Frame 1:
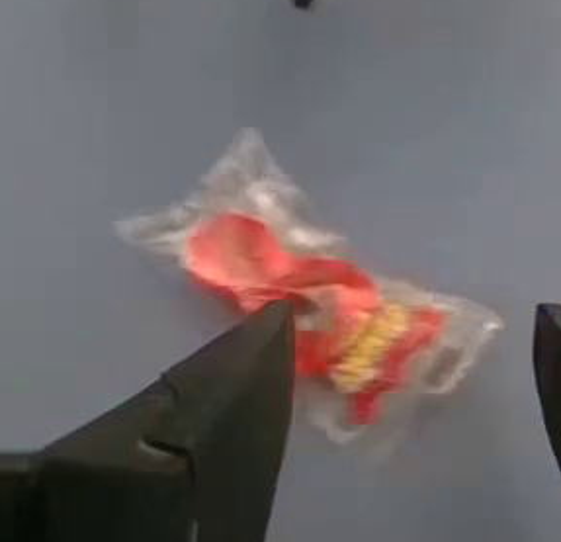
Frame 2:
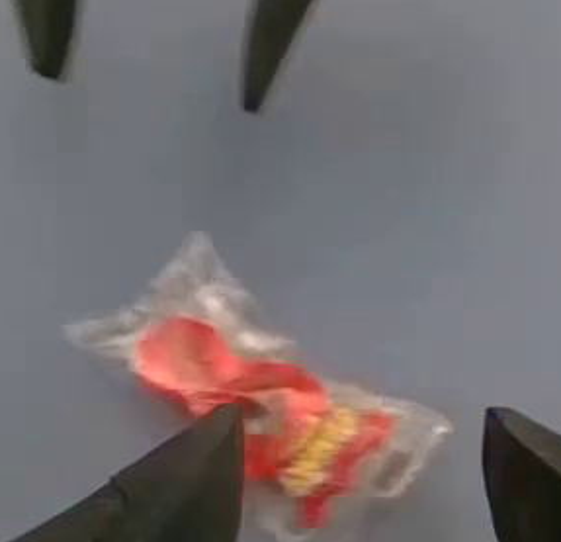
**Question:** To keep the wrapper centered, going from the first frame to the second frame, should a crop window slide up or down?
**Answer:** down

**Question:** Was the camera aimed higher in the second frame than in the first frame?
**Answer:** yes

